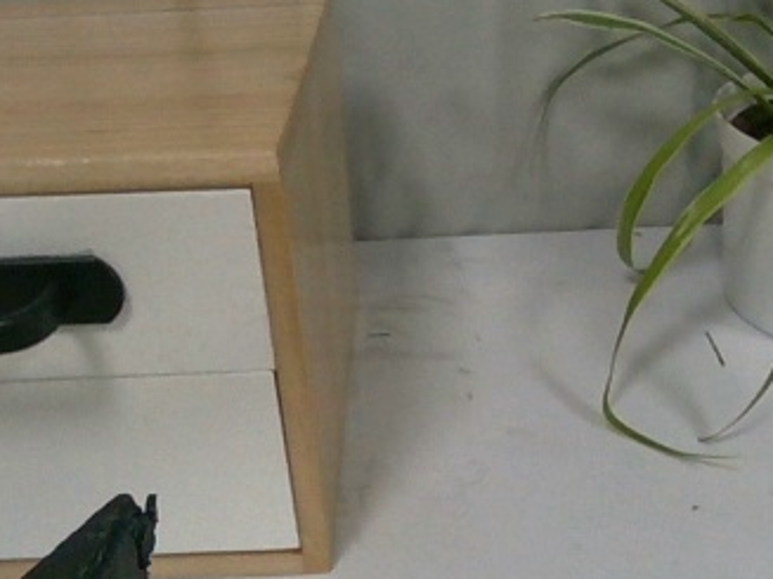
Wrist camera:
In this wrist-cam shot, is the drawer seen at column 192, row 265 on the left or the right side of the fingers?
left
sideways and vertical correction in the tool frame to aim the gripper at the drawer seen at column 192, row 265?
9.2 cm left; 9.9 cm down
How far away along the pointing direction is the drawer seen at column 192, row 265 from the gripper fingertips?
~23.2 cm
